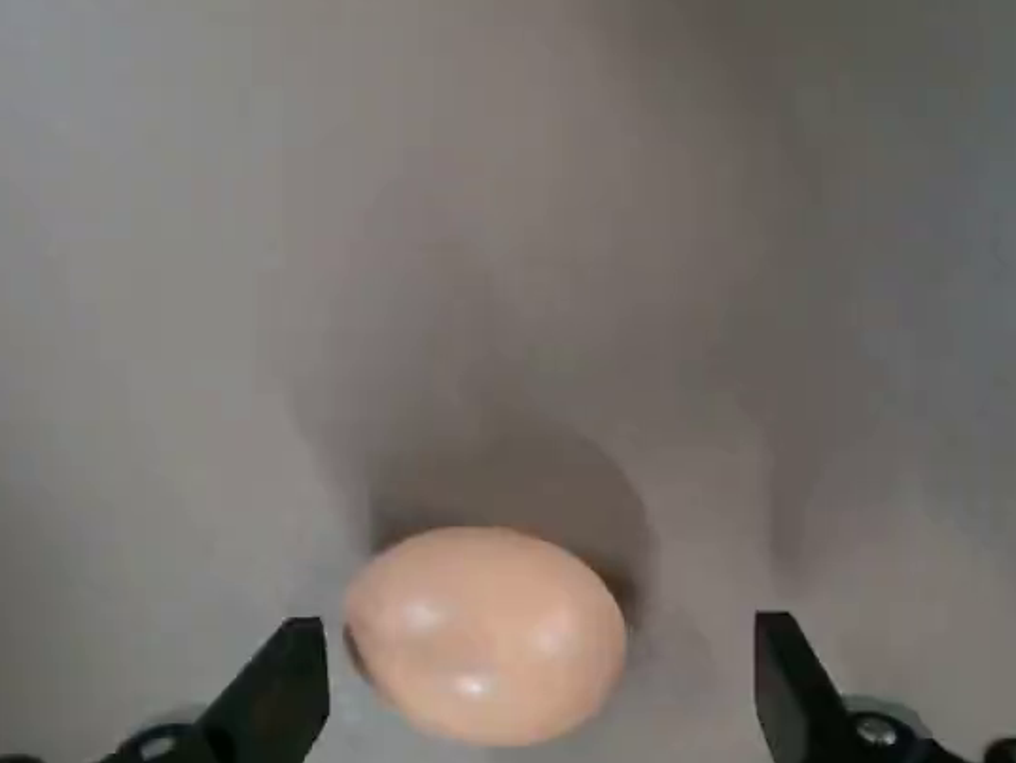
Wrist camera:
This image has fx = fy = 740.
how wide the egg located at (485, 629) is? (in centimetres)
Roughly 5.7 cm.

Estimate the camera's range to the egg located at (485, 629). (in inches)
Maybe 5.6 in.

